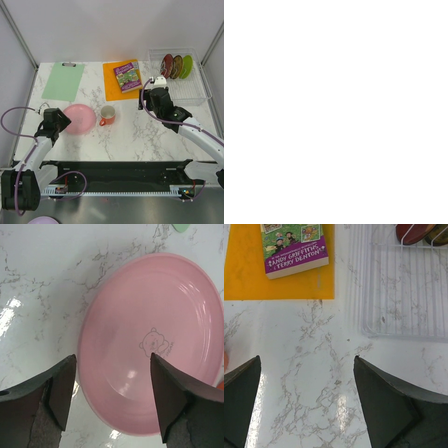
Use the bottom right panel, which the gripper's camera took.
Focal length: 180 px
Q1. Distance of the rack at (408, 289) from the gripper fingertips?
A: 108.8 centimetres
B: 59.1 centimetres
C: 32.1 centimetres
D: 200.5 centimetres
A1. C: 32.1 centimetres

